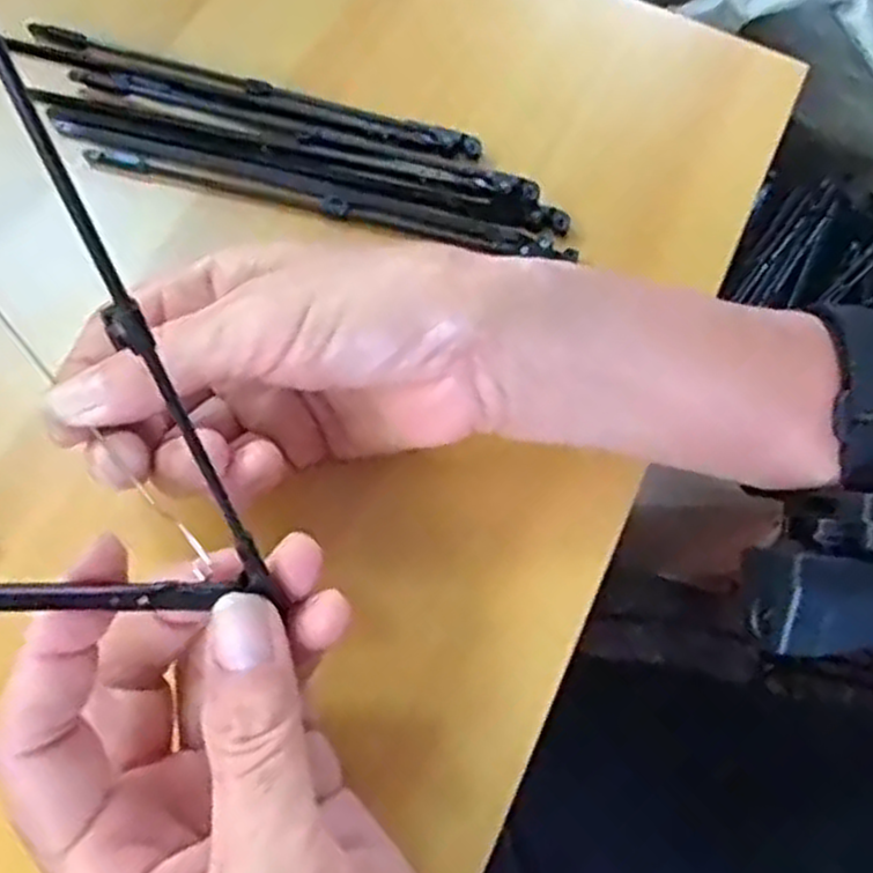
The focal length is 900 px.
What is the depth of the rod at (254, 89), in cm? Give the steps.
Edge pixels: (35, 38), (482, 155)
Actual span ≈ 17.0 cm
Span in pixels = sqrt((482 - 35)^2 + (155 - 38)^2) = 462 px
Distance from the camera = focal length * actual span / span in pixels = 900 * 17.0 / 462 = 33.1 cm
